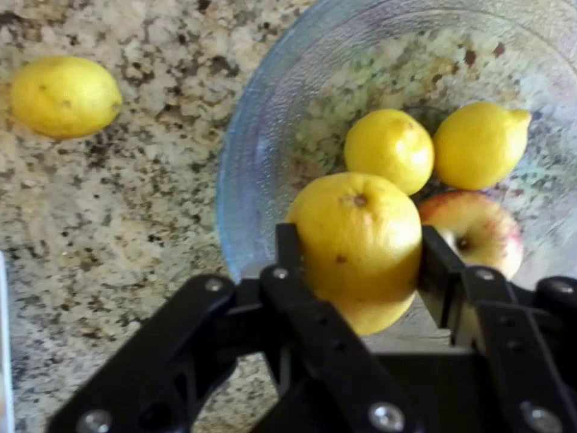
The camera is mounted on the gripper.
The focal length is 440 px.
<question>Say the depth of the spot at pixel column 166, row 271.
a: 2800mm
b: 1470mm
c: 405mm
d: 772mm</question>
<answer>c: 405mm</answer>
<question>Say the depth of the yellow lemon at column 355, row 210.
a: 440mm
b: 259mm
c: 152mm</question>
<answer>c: 152mm</answer>
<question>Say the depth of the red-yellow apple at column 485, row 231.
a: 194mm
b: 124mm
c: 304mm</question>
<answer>c: 304mm</answer>
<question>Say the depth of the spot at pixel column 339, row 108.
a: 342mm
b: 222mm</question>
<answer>a: 342mm</answer>
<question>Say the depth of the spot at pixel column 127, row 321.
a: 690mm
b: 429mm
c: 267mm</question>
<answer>b: 429mm</answer>
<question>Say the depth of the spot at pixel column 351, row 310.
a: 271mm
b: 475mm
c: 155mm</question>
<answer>c: 155mm</answer>
